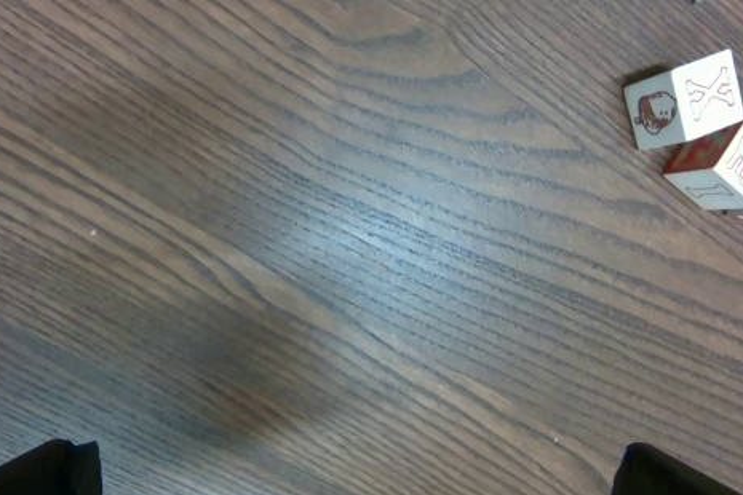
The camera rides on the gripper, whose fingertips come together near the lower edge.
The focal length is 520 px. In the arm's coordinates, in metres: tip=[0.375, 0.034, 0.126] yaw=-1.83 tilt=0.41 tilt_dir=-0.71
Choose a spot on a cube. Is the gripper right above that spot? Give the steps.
Cube: at (684, 102)
Spot straight below the gripper: (278, 337)
Offset right in the picture ≈ 0.167 m
Offset up in the picture ≈ 0.101 m
Picture right, in the arm's axes = (cos(yaw), sin(yaw)) = (cos(-1.83), sin(-1.83)) = (-0.256, -0.967)
Picture up, in the arm's axes = (-sin(yaw), cos(yaw)) = (0.967, -0.256)
Move = offset right × picture right + offset up × picture up = 0.167 × (-0.256, -0.967) + 0.101 × (0.967, -0.256) = (0.055, -0.187) m
New position = tip + move = (0.375, 0.034) + (0.055, -0.187) = (0.430, -0.153) m
Distance to move = √(0.055² + (-0.187)²) = 0.195 m
Lined up (within 0.02 m)? 0.195 ≥ 0.02, so no
